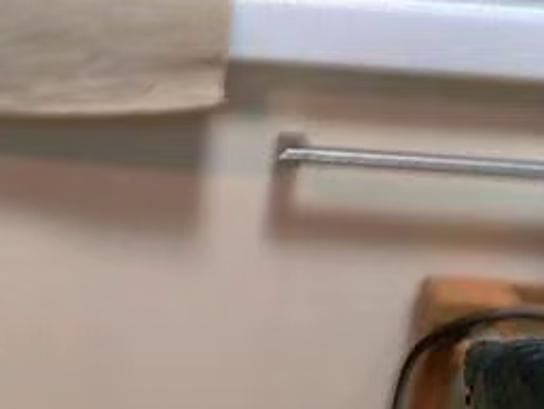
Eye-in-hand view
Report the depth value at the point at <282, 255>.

Close to 0.544 metres.

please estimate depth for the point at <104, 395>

I'd estimate 0.566 metres.

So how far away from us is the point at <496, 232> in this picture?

Somewhere near 0.549 metres.

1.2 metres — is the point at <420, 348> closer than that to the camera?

Yes.

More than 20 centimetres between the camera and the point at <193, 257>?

Yes.

